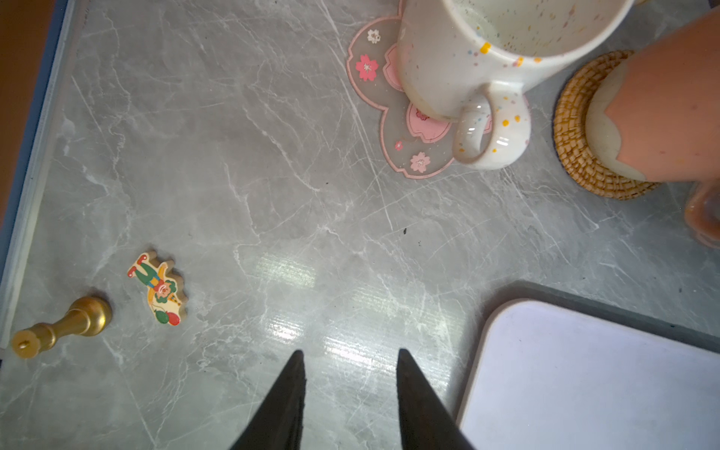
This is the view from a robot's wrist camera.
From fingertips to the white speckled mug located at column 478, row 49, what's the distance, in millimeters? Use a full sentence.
The distance separating the white speckled mug located at column 478, row 49 from the fingertips is 129 millimeters.
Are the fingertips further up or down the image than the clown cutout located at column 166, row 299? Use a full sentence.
The fingertips are further down in the image.
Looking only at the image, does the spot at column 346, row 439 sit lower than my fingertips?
Yes.
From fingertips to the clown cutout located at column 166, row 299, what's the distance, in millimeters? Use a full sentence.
The distance separating the clown cutout located at column 166, row 299 from the fingertips is 176 millimeters.
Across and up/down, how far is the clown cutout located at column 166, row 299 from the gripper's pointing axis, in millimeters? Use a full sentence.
In the gripper's frame, pointing the fingers straight at the clown cutout located at column 166, row 299 calls for a shift of 144 millimeters left and 51 millimeters down.
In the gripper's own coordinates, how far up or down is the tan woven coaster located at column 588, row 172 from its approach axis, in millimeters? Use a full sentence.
The up/down move of the end effector in its own frame that lines it up with the tan woven coaster located at column 588, row 172 is 31 millimeters up.
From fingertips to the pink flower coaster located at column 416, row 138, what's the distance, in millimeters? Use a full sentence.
The distance separating the pink flower coaster located at column 416, row 138 from the fingertips is 160 millimeters.
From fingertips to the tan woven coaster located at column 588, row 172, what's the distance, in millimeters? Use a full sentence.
The distance separating the tan woven coaster located at column 588, row 172 from the fingertips is 230 millimeters.
